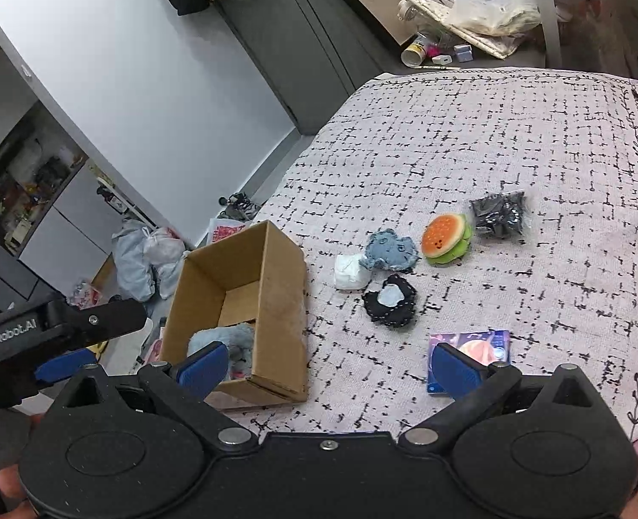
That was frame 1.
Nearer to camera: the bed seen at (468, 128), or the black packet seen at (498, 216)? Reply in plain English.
The black packet is closest.
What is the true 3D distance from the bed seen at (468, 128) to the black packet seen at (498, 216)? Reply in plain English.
Looks like 0.226 m.
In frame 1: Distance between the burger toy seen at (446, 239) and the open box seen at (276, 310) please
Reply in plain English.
~0.180 m
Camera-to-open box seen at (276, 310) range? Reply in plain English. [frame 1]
Close to 0.309 m.
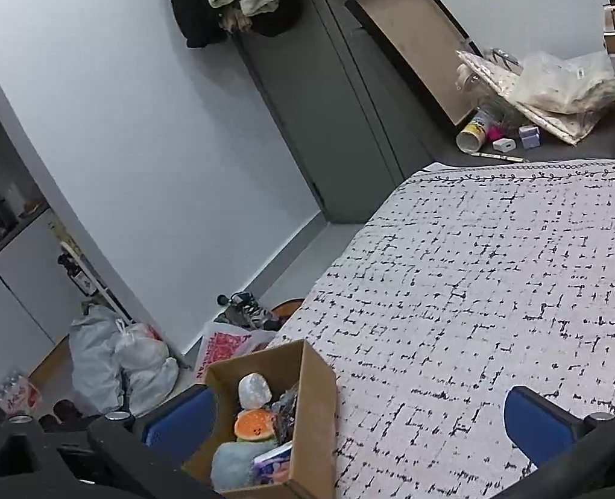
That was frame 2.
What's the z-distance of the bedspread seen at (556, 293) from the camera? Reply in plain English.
It's roughly 0.474 m from the lens.
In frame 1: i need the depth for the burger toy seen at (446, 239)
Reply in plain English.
Approximately 0.294 m.
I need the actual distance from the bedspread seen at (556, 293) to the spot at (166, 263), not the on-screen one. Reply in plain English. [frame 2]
Just about 1.303 m.
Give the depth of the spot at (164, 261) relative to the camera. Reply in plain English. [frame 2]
The spot at (164, 261) sits about 1.511 m away.
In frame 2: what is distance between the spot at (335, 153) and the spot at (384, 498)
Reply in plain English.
~1.495 m
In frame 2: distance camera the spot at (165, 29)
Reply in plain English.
It's about 1.443 m away.
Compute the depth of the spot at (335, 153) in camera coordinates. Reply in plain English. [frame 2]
Roughly 1.746 m from the viewpoint.
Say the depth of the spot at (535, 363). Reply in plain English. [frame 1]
I'd say 0.206 m.
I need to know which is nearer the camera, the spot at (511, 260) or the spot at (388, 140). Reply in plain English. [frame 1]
The nearer one is the spot at (511, 260).
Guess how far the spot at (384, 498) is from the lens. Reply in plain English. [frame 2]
The spot at (384, 498) sits about 0.386 m away.
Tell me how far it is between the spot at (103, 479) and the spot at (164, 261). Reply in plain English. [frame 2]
It comes to 1.504 m.
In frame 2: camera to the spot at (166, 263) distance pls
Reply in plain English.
About 1.515 m from the camera.
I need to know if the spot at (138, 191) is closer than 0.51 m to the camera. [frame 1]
no
